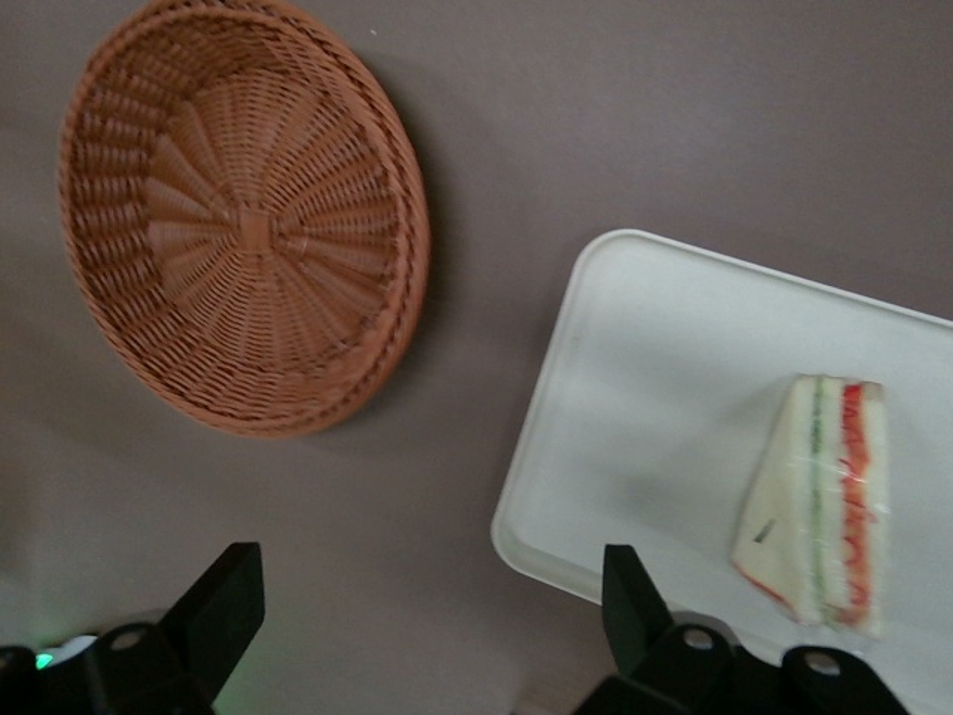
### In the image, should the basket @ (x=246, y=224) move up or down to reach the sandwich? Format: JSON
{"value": "down"}

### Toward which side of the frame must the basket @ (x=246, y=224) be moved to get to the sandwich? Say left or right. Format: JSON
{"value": "right"}

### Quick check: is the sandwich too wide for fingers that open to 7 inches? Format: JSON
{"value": false}

